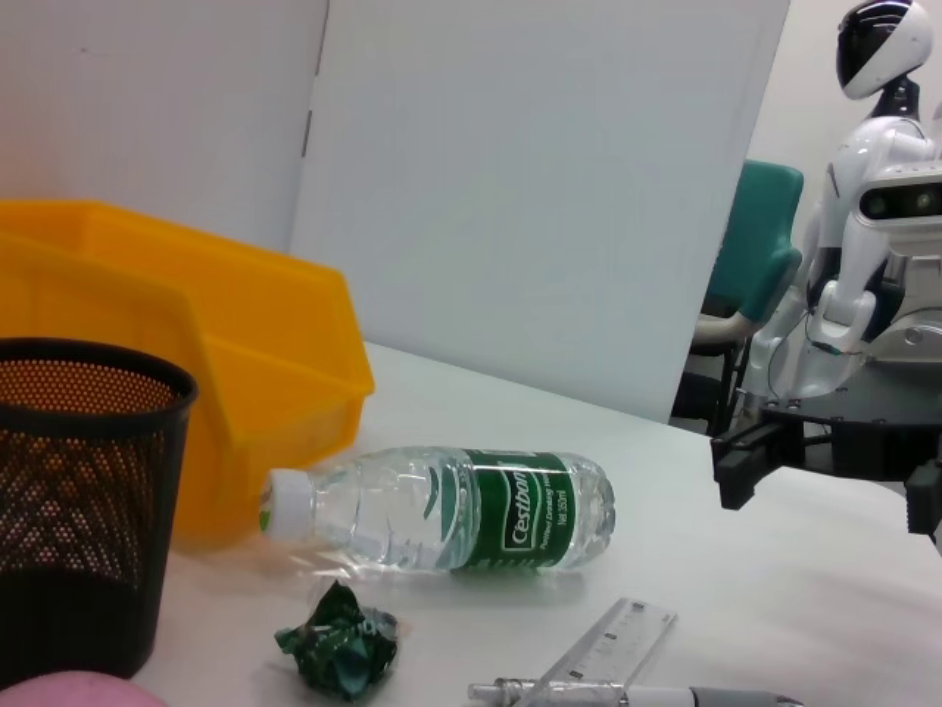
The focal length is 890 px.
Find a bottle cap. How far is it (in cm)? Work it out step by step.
Location: (286, 511)
Endpoints: (284, 541), (288, 470)
Apparent size = sqrt((288 - 284)^2 + (541 - 470)^2) = 71 px
Physical size: about 3.1 cm
Depth = focal length * physical size / apparent size = 890 * 3.1 / 71 = 38.9 cm
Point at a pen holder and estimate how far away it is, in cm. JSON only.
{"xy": [61, 420], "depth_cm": 27.2}
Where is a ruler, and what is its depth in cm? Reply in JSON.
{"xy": [613, 651], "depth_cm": 40.9}
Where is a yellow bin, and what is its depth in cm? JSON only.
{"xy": [259, 323], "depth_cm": 52.2}
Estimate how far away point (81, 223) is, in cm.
54.7
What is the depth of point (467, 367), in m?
0.85
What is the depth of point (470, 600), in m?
0.42
